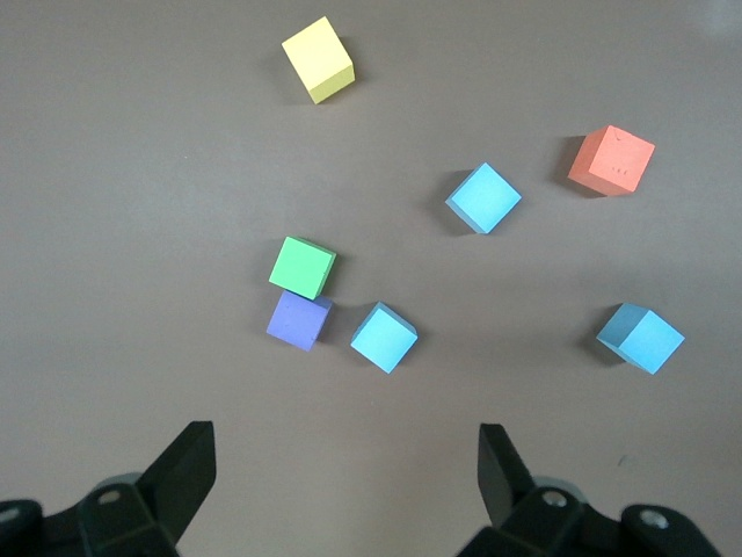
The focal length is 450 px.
Within the frame, could more equal-width items be lined up side by side to the right of the orange block at (x=611, y=161) than to its left?
Options: no | yes
no
From which side should air be blown at the orange block at (x=611, y=161) to move it away from the photo's middle, right or left?
Options: left | right
left
A mislabeled point sits on the purple block at (x=297, y=319) although it was supposed to mark the light blue block at (x=485, y=197). Is the mistake an offset to the left or right?
Options: right | left
left
Going from the bottom of the image toward the top, which do you get to later: the yellow block at (x=320, y=60) or the light blue block at (x=485, y=197)?
Options: the yellow block | the light blue block
the yellow block
